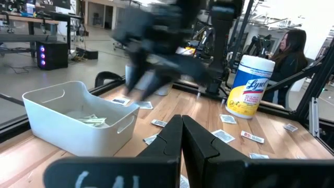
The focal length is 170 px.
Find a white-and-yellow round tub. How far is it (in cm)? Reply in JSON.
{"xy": [250, 86], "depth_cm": 57.8}
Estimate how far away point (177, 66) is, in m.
0.221
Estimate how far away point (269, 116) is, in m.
0.678
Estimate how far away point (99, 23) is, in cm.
492.3
